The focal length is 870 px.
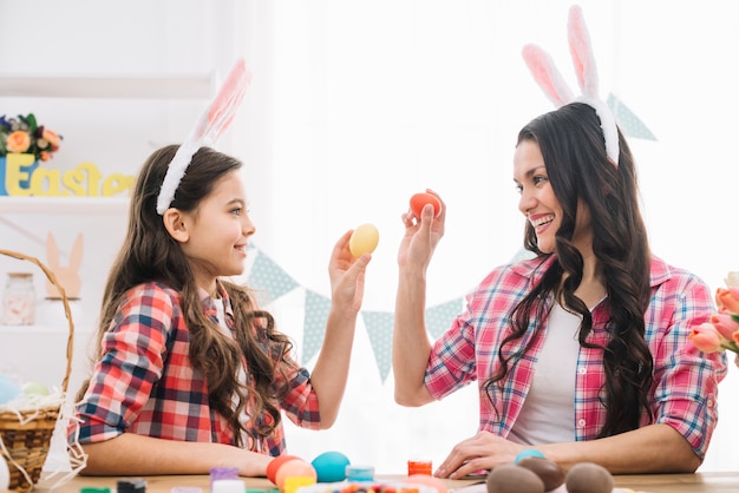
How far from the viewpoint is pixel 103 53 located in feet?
9.19

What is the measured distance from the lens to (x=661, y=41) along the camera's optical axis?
2.84 metres

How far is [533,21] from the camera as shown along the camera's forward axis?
2799 millimetres

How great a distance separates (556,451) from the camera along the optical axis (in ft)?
4.61

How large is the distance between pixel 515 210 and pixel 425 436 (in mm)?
762

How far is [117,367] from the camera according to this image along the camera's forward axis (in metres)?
1.33

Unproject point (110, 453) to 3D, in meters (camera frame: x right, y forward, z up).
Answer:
(-0.38, 1.27, -0.30)

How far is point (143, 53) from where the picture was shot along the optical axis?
110 inches

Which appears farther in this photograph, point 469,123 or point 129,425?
point 469,123

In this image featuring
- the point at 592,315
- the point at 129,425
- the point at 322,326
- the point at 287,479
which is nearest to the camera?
the point at 287,479

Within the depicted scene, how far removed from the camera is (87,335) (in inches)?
99.4

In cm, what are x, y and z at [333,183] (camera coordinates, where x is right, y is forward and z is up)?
(-11, 275, 20)

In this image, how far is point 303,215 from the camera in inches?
108

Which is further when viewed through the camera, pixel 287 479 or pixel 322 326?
pixel 322 326

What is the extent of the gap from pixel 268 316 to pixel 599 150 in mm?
732

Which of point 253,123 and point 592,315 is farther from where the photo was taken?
point 253,123

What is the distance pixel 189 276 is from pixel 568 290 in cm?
73

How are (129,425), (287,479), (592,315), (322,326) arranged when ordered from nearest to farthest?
(287,479)
(129,425)
(592,315)
(322,326)

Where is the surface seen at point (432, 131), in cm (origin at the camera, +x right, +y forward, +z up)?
(20, 276, 36)

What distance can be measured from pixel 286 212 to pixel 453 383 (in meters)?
1.06

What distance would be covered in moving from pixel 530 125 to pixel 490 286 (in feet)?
1.14

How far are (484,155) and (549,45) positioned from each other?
1.36 ft

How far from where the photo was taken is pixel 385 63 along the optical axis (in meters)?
2.79
